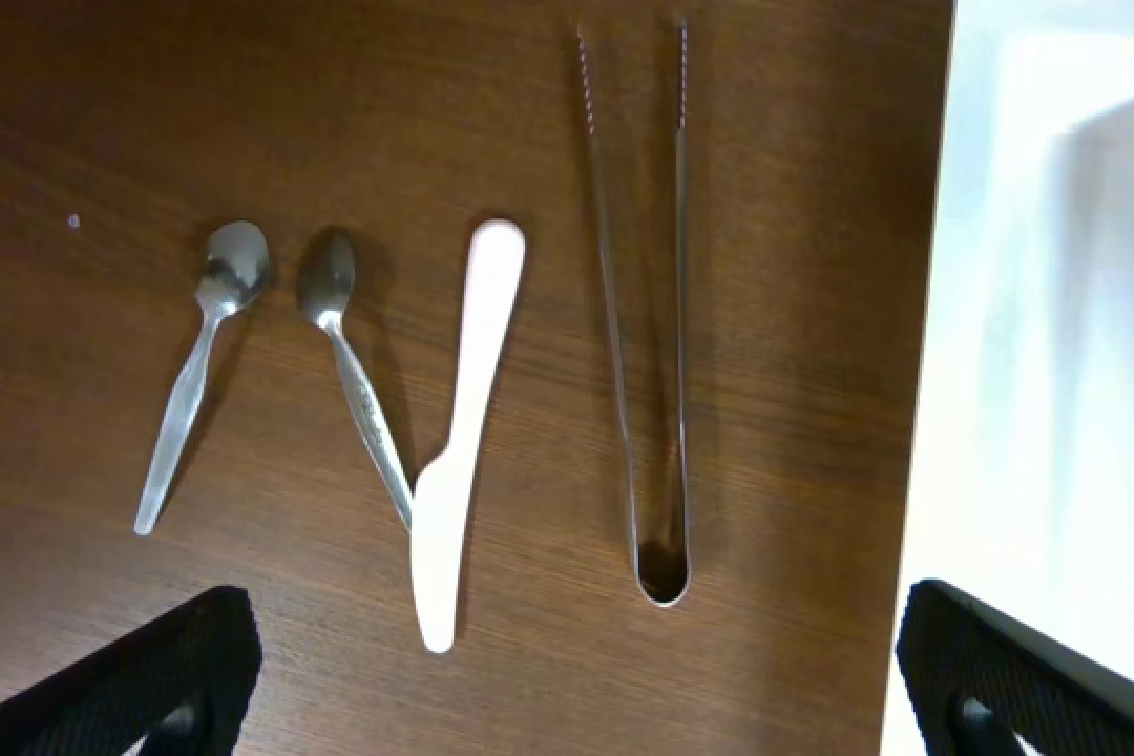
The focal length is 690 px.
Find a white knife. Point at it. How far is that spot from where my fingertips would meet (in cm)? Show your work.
Where the fingertips would meet: pixel (576, 621), depth ~ 9.5 cm
White knife: pixel (444, 484), depth ~ 27.7 cm
Forward = object depth - fingertip depth = 27.7 - 9.5 = 18.2 cm
Right of the fingertips ~ -5.6 cm
Down from the fingertips ~ 0.8 cm
Total distance = sqrt(forward**2 + right**2 + down**2) = sqrt(18.2**2 + (-5.6)**2 + 0.8**2) = 19.1 cm
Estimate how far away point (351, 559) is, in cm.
28.0
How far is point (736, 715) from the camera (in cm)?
26.7
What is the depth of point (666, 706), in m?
0.269
